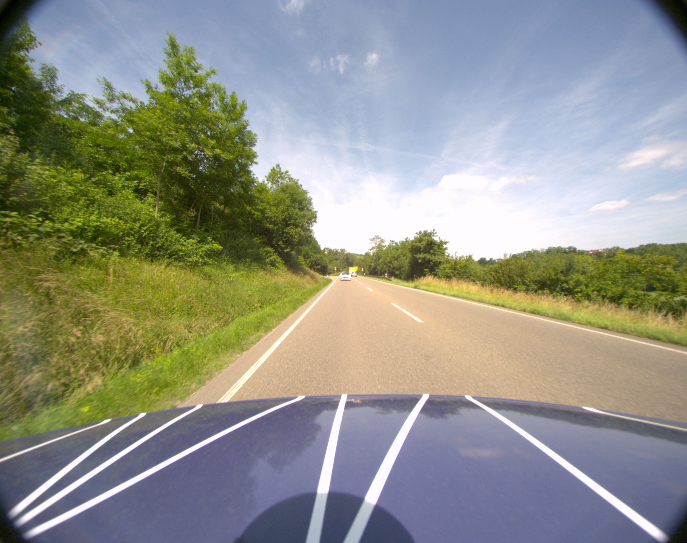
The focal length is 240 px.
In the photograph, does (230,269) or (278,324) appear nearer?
(278,324)

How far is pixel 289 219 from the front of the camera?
84.1 ft

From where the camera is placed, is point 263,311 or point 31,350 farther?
point 263,311

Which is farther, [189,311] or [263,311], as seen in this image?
[263,311]

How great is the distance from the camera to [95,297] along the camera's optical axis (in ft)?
18.7

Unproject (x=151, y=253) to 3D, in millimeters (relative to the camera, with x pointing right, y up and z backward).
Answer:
(-7455, 809, -9309)

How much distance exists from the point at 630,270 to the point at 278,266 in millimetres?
27059

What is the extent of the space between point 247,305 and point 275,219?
14.6 meters

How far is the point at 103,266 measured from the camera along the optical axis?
617 centimetres

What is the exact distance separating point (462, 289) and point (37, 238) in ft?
65.4

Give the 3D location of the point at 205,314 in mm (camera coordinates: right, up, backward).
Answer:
(-4595, -1320, -7938)

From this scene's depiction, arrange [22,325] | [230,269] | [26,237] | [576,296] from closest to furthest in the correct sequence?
[22,325] < [26,237] < [230,269] < [576,296]

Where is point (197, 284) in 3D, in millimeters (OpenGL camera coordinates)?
(-5663, -386, -9293)

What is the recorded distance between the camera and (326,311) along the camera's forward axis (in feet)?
33.2

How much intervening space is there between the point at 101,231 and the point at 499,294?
19786 millimetres

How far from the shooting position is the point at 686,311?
422 inches

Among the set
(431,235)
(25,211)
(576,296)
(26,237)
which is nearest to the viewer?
(26,237)

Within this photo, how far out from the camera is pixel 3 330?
3.37 meters

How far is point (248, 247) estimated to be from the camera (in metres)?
18.9

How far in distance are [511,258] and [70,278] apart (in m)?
27.0

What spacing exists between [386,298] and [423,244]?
56.8 ft

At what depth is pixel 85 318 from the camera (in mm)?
4791

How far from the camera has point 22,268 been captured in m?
4.84
